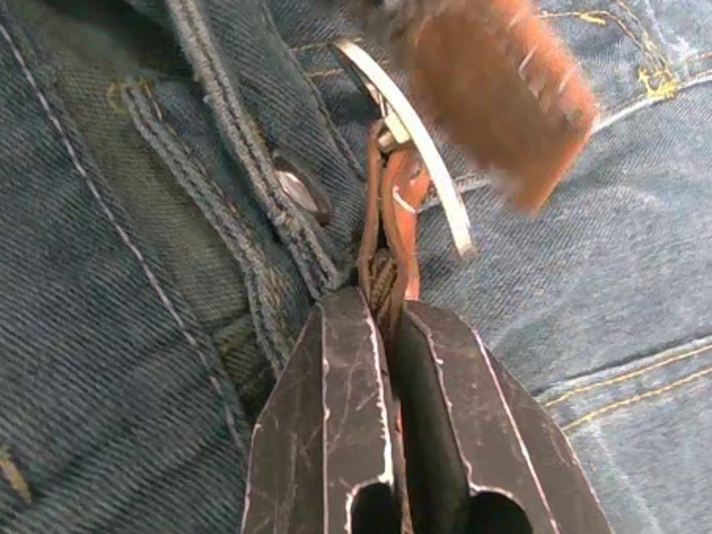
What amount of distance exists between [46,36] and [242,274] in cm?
5.6

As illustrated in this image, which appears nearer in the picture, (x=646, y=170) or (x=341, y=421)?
(x=341, y=421)

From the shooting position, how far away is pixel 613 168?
0.174 meters

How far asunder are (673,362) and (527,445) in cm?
11.8

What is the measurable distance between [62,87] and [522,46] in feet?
0.258

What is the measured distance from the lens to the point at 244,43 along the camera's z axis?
0.118m

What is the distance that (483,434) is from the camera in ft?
0.218

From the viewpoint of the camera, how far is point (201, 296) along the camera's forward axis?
0.346ft

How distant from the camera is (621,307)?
161 mm

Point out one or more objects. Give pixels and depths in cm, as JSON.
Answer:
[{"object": "buckle", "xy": [409, 167], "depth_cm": 10.6}]

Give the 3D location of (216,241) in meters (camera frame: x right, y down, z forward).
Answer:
(-0.025, -0.005, 0.109)

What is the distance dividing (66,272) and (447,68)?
0.070m

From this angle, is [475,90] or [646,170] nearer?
[475,90]

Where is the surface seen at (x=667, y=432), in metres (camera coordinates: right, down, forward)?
(0.077, 0.041, 0.157)

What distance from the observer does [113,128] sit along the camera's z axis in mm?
109

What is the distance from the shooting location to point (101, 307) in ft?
0.325

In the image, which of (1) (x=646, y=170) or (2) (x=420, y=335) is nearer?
(2) (x=420, y=335)

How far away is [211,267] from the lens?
0.353 feet
